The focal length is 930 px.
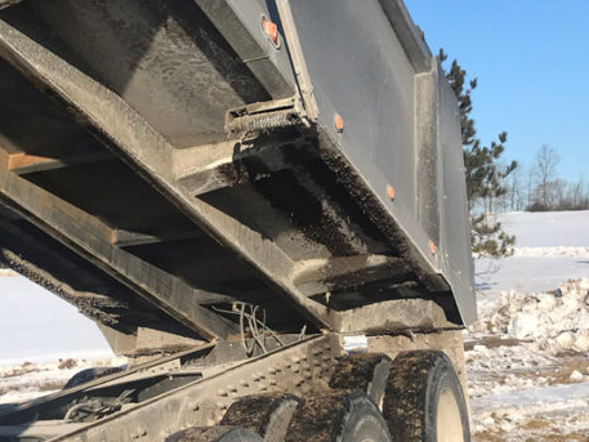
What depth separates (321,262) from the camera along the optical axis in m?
5.40

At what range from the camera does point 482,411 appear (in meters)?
9.88

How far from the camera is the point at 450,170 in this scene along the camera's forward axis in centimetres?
616

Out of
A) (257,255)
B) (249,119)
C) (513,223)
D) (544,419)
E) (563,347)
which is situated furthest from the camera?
(513,223)

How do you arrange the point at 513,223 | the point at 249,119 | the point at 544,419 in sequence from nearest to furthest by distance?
the point at 249,119, the point at 544,419, the point at 513,223

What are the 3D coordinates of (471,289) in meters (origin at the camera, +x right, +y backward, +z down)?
(1.27, -6.87, 0.50)

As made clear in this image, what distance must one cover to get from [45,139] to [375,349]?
11.2 feet

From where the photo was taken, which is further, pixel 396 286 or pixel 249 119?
pixel 396 286

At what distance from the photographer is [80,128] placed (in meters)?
3.75

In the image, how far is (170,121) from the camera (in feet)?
12.5

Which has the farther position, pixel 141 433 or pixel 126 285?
pixel 126 285

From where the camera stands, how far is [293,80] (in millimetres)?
3511

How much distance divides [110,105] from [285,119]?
682 millimetres

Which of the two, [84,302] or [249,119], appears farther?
[84,302]

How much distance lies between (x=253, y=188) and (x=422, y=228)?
133 centimetres

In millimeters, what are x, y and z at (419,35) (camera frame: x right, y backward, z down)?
(701, -5410, -1054)

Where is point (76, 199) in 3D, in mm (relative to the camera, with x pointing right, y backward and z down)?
(-1082, -4532, -109)

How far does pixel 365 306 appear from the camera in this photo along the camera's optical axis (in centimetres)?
636

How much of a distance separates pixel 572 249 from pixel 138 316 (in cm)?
3972

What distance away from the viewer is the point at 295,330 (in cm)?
630

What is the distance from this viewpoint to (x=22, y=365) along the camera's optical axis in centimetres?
1653

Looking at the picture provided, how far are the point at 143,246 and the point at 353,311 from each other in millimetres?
1872

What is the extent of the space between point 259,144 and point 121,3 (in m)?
0.91
